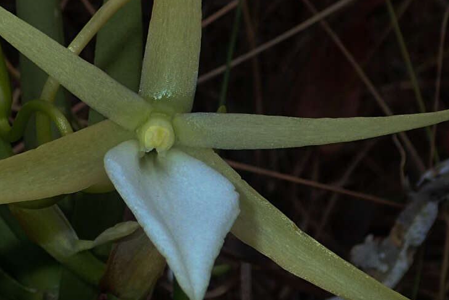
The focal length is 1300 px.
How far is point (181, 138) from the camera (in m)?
0.152
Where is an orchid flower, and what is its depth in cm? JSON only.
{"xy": [166, 145], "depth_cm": 14.9}
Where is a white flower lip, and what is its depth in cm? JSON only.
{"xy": [176, 208], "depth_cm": 14.3}
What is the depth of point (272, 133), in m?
0.151
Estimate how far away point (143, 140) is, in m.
0.149
